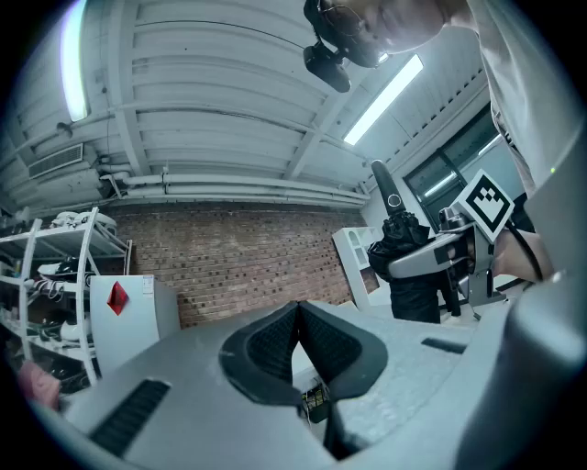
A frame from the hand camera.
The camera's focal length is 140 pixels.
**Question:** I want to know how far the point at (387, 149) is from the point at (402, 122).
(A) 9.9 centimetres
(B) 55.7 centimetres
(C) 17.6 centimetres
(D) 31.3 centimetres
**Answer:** (B) 55.7 centimetres

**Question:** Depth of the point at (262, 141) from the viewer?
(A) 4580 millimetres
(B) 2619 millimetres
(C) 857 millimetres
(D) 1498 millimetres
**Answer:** (D) 1498 millimetres

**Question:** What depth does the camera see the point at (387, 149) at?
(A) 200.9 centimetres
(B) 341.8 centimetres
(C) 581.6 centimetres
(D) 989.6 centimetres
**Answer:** (A) 200.9 centimetres

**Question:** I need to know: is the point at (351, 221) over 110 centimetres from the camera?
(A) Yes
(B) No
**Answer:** (A) Yes

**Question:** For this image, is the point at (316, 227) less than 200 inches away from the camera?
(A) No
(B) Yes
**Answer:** (B) Yes

